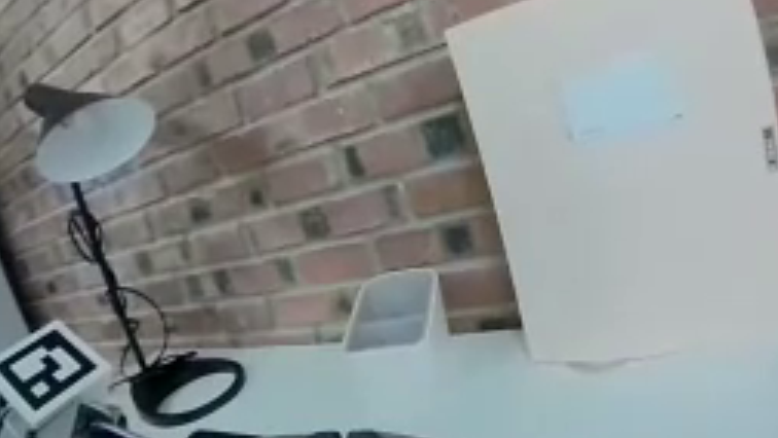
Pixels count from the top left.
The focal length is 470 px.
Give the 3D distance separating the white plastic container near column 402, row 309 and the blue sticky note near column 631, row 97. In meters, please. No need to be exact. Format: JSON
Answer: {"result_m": 0.34}
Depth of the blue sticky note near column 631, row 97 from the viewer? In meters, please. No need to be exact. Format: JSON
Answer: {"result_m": 0.33}
